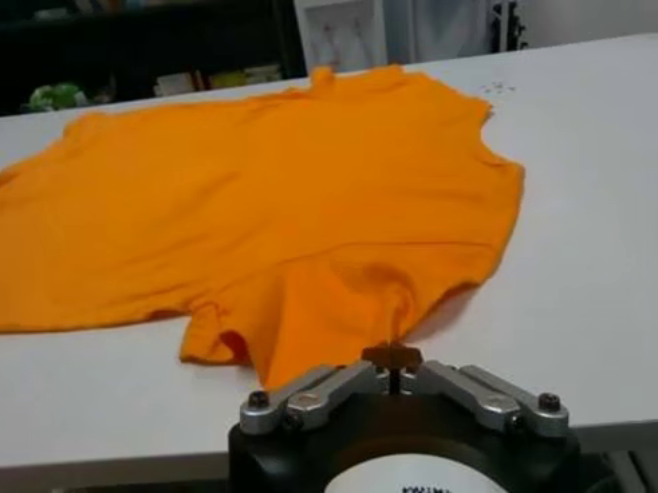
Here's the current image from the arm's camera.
> Is pixel 26,225 in excess of 20 inches from the lens? Write 1 for yes and 0 for no.
0
> How far away does pixel 626,336 sit from the point where this was shot, in inches? Roughly is fine.
8 inches.
> What is the depth value of pixel 58,283, in inches? Roughly is fine.
13 inches.
> What's the spatial distance between pixel 400,145 and pixel 113,149, in inches? Roughly is fine.
14 inches.
> Camera-to-pixel 650,405 range, in inches? Roughly is fine.
7 inches.
> Tell me the distance from the viewpoint to pixel 400,145. I need it in inches. Roughly is fine.
17 inches.
> How far off is pixel 562,306 from pixel 58,283, in inches? Roughly is fine.
13 inches.
> Along the viewing direction, how far away is pixel 562,306, in inches? Roughly is fine.
9 inches.
